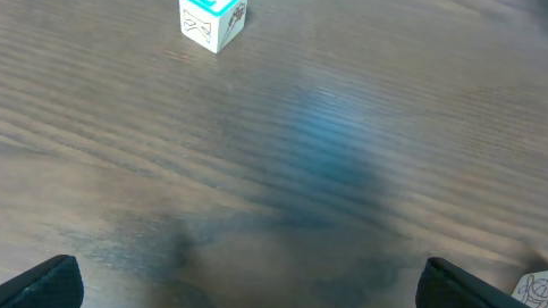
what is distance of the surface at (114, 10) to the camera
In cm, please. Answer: 22.8 centimeters from the camera.
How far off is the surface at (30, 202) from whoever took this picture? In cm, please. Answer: 16.9 centimeters.
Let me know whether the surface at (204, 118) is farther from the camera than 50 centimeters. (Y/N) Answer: N
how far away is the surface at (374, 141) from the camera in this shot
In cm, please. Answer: Maybe 21.6 centimeters.
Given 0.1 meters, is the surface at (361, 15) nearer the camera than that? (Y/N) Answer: N
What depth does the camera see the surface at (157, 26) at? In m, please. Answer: The camera is 0.227 meters from the surface at (157, 26).
